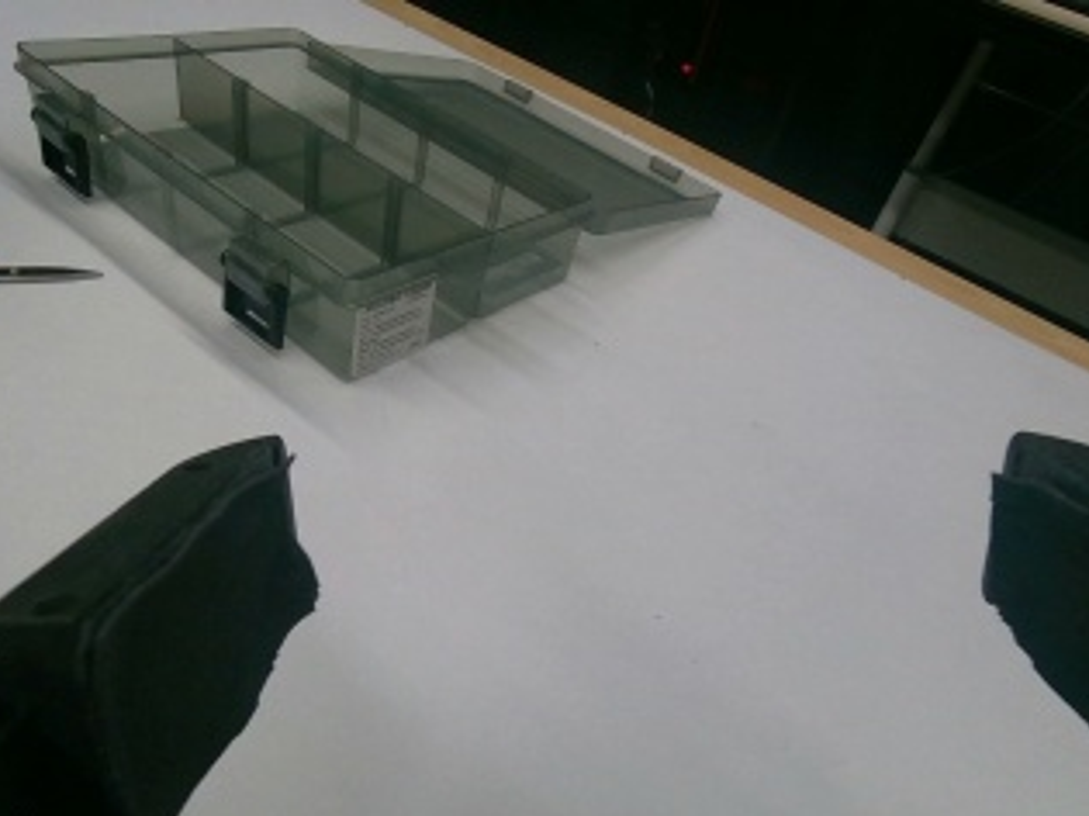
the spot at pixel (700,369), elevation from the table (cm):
0.0
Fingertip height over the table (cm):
9.7
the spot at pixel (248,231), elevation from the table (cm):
3.5
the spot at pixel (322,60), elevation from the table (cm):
3.4
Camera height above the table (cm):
17.0
